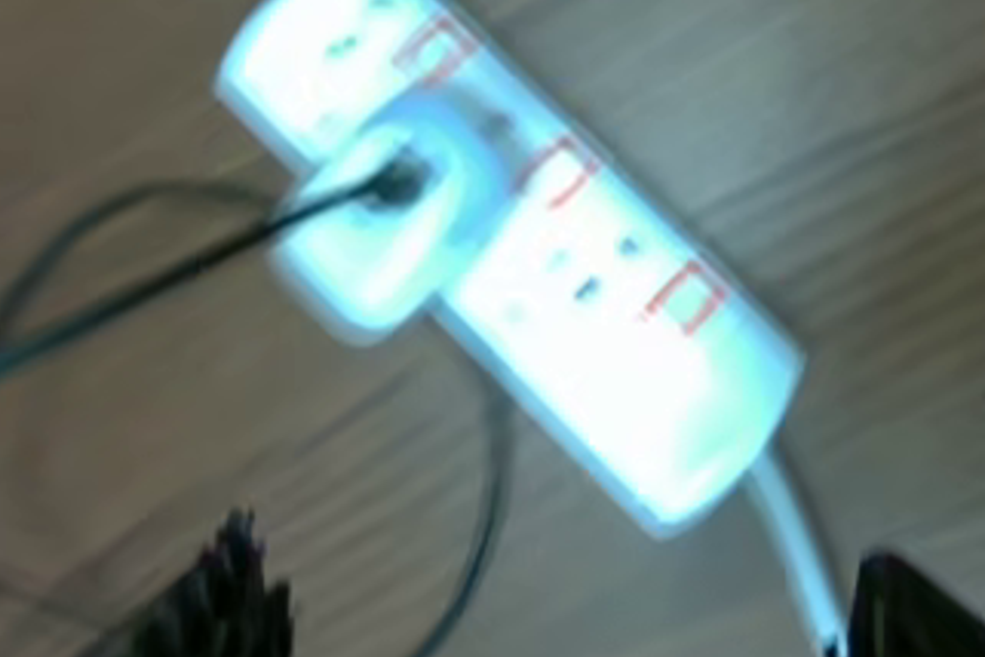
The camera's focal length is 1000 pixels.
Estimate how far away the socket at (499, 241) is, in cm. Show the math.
Physical span ≈ 7.2 cm
Edges: (433, 308), (596, 145)
Span in pixels = sqrt((596 - 433)^2 + (308 - 145)^2) = 231 px
Distance from the camera = focal length * physical span / span in pixels = 1000 * 7.2 / 231 = 31.2 cm
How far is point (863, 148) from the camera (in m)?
0.308
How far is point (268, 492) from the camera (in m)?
0.356
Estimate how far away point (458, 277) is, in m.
0.303
